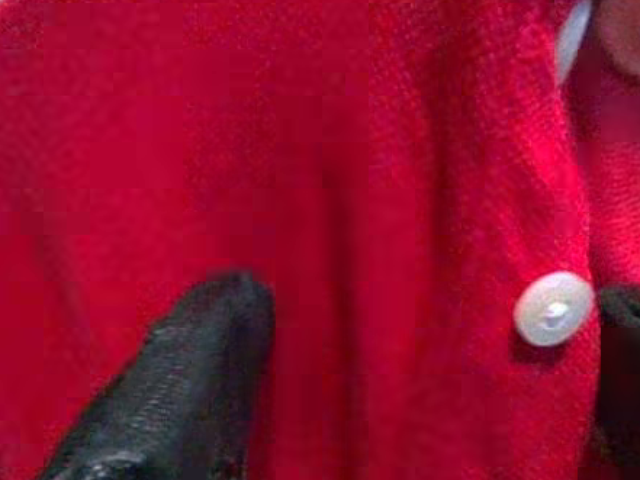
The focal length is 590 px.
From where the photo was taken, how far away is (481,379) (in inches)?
3.27

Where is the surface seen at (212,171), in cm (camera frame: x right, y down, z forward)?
(-1.8, -1.2, 10.4)

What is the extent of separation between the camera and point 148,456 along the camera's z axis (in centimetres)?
5.8

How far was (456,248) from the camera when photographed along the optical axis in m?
0.083

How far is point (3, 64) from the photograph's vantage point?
4.06 inches

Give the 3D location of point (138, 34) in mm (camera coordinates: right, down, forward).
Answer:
(-29, -33, 98)

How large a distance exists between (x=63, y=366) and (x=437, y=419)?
74mm

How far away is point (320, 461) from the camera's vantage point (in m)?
0.110

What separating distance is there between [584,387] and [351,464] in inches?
1.78

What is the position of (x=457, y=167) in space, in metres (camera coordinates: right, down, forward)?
(0.019, -0.010, 0.081)

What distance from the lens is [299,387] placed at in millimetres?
107

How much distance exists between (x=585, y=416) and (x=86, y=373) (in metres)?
0.091

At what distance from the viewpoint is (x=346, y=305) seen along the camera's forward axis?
3.88 inches

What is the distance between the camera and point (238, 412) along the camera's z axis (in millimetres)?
91

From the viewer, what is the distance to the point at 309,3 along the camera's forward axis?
8.5 cm

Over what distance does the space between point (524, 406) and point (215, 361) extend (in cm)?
4.4

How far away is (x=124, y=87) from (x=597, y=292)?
0.084 meters

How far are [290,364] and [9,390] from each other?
5.9cm

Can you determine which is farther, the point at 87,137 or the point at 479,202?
the point at 87,137

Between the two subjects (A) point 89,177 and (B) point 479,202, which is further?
(A) point 89,177

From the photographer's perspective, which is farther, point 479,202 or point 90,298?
point 90,298
